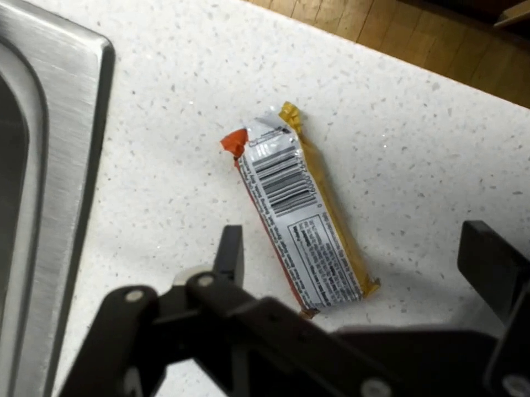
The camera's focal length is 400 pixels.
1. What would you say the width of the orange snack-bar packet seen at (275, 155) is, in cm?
3.9 centimeters
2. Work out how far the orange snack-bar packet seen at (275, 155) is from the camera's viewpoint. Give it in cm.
20.2 centimeters
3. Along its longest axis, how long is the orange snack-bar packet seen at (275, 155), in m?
0.111 meters
